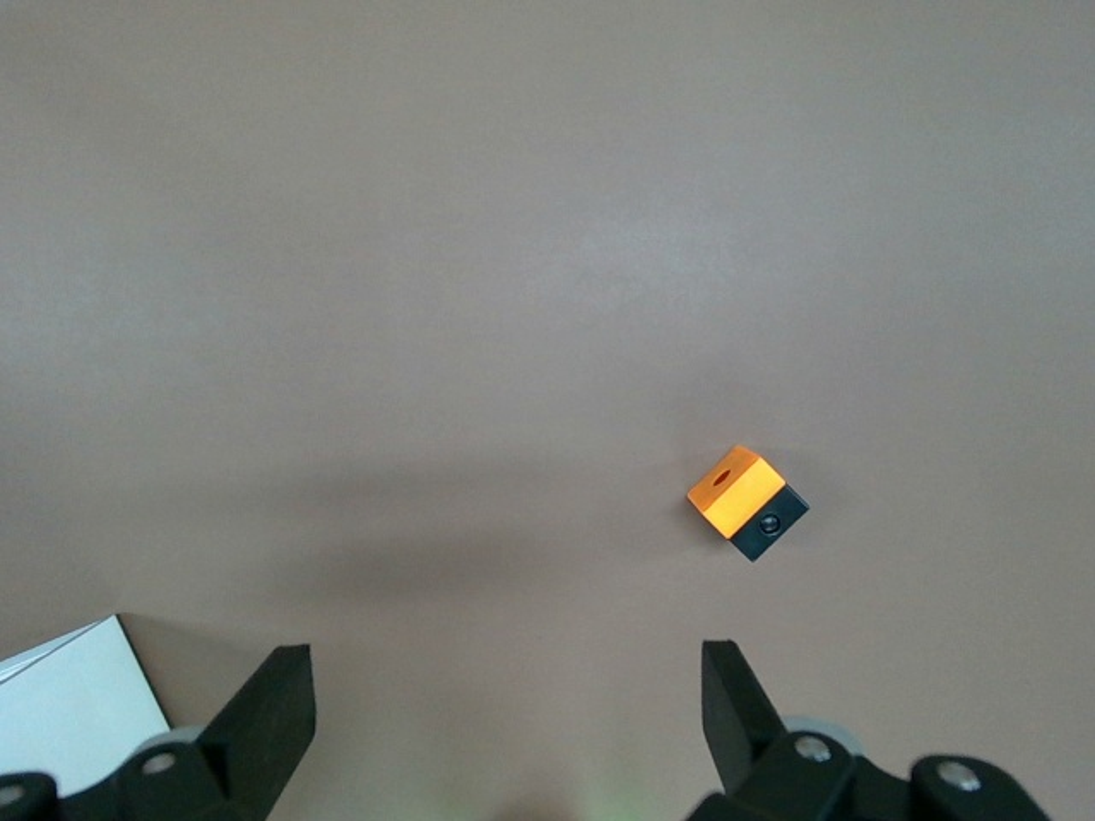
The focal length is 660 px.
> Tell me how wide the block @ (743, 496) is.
Something like 3.4 in.
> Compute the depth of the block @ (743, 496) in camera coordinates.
I'd estimate 22.6 in.
